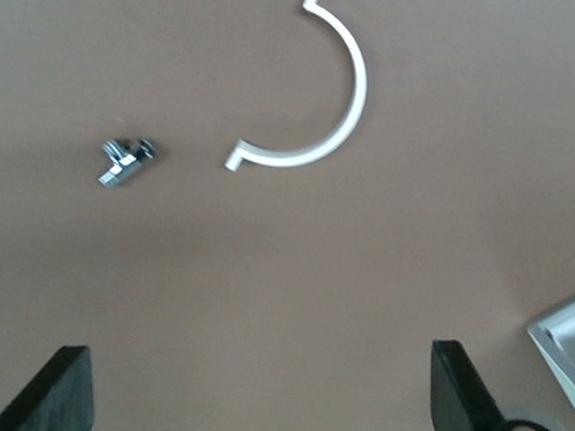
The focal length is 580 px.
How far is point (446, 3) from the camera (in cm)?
55.3
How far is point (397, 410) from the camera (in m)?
0.635
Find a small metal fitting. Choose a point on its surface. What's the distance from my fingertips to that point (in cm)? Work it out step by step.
Where the fingertips would meet: at (264, 356), depth ≈ 16.4 cm
Small metal fitting: at (128, 161), depth ≈ 55.8 cm
Ahead = object depth - fingertip depth = 55.8 - 16.4 = 39.4 cm
Right of the fingertips ≈ -15.6 cm
Down from the fingertips ≈ -4.1 cm
Straight-line distance = sqrt(ahead^2 + right^2 + down^2) = sqrt(39.4^2 + (-15.6)^2 + (-4.1)^2) = 42.6 cm
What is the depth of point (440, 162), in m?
0.582
